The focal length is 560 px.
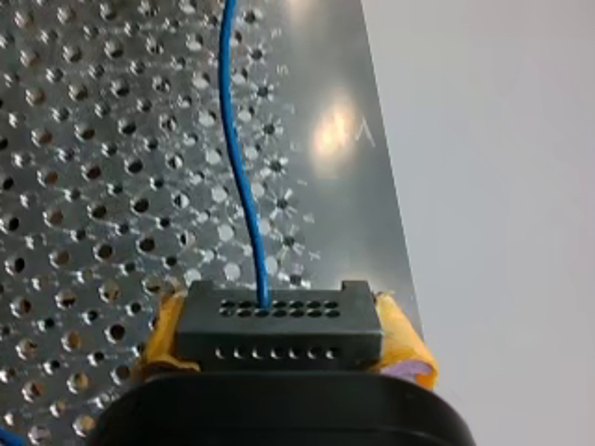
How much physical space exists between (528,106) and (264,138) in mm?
158

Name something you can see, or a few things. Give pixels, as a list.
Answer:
- black connector (279,314)
- blue cable (238,158)

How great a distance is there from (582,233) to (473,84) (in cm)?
10.7

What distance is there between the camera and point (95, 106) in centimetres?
27.3

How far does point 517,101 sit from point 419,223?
0.308 feet

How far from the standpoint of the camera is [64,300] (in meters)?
0.26

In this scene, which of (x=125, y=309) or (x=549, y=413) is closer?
(x=125, y=309)

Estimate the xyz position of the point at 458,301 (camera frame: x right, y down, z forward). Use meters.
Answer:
(0.089, 0.044, 0.314)

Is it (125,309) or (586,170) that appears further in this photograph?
(586,170)

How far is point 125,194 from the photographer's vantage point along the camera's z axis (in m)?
0.27

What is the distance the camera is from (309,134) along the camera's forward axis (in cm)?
29.4

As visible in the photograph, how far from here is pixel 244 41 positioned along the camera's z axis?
293 mm

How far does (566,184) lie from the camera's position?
0.33 meters

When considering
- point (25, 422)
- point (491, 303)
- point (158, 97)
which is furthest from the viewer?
point (491, 303)

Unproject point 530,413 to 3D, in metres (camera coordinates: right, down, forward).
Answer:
(0.129, 0.106, 0.316)

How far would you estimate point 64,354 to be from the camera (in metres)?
0.26

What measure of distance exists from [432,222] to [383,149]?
50mm

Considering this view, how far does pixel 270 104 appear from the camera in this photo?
0.29 meters
